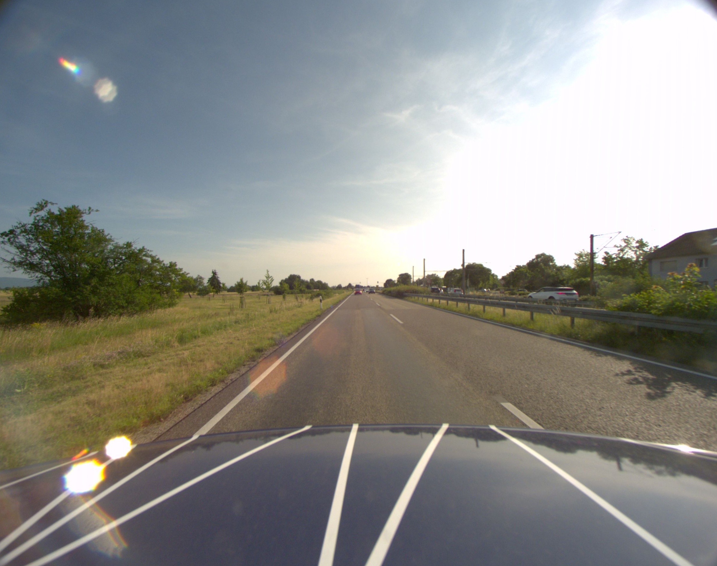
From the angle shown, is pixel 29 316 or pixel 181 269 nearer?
pixel 29 316

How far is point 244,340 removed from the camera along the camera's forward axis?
29.1ft

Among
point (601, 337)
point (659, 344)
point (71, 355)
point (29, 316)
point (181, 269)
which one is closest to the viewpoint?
point (659, 344)

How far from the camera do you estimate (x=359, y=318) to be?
14.5m

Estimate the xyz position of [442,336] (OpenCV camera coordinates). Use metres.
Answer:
(2.84, 1.79, 8.87)

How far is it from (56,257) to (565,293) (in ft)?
113

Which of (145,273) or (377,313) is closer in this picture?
(377,313)

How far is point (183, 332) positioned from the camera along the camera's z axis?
12.0 metres

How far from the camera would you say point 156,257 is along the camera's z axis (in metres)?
18.5

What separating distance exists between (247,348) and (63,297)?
1534cm

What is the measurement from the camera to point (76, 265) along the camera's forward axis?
49.7 feet

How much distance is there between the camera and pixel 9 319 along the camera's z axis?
16.9 meters

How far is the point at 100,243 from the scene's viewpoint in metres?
15.6

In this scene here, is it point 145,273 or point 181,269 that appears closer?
point 145,273

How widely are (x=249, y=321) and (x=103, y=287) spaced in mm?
9053

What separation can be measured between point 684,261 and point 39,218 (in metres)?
62.9

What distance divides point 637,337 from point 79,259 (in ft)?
78.6

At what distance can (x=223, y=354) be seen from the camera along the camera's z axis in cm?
710

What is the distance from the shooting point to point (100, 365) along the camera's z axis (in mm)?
7232

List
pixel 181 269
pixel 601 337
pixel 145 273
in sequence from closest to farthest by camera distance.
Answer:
1. pixel 601 337
2. pixel 145 273
3. pixel 181 269

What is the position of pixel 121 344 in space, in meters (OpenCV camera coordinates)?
(-10.01, 2.59, 11.07)

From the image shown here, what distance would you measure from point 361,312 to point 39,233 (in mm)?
18868

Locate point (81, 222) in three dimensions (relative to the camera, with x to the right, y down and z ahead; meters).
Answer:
(-16.06, -3.47, 15.42)
